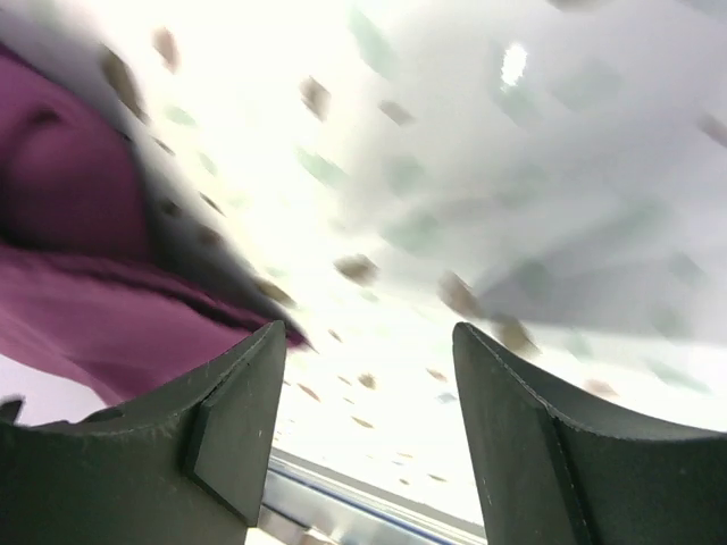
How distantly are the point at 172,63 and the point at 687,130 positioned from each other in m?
0.13

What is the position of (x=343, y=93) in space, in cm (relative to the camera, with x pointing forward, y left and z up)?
(11.0, 0.7, 4.6)

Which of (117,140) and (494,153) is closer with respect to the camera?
(494,153)

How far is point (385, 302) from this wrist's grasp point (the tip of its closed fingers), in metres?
0.03

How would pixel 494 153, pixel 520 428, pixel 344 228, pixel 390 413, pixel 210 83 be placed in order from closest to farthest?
pixel 520 428 → pixel 494 153 → pixel 210 83 → pixel 344 228 → pixel 390 413

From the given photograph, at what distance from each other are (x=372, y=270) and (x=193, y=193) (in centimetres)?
7.9

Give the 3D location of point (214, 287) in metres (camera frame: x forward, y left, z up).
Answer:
(0.239, 0.085, -0.004)

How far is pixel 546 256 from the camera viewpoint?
0.12 m

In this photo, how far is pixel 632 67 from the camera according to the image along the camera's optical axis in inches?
3.08

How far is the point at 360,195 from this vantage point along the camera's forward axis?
135 mm

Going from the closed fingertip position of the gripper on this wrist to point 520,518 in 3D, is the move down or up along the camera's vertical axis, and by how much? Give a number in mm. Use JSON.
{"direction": "down", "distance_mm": 27}

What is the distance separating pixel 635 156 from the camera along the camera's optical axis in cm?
8.9

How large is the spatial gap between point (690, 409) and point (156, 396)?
15.2 centimetres

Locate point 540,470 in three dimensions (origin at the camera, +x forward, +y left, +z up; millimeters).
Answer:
(74, -28, -32)

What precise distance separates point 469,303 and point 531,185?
0.05 m

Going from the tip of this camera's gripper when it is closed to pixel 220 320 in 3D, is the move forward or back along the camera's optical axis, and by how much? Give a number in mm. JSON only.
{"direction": "forward", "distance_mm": 50}

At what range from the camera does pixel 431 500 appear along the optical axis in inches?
14.30

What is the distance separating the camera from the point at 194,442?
0.245ft

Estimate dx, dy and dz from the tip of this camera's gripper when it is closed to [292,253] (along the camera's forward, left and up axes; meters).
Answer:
(0.028, 0.030, 0.028)

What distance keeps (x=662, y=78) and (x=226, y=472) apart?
0.11 m

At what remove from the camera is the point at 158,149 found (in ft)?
0.54

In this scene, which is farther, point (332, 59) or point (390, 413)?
point (390, 413)

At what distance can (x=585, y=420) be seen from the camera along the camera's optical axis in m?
0.07

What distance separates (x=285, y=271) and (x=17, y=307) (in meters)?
0.10

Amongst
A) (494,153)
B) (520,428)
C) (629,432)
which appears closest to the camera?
(629,432)

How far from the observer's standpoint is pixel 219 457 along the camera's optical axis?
3.40 inches

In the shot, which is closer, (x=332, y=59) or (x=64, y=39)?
(x=332, y=59)
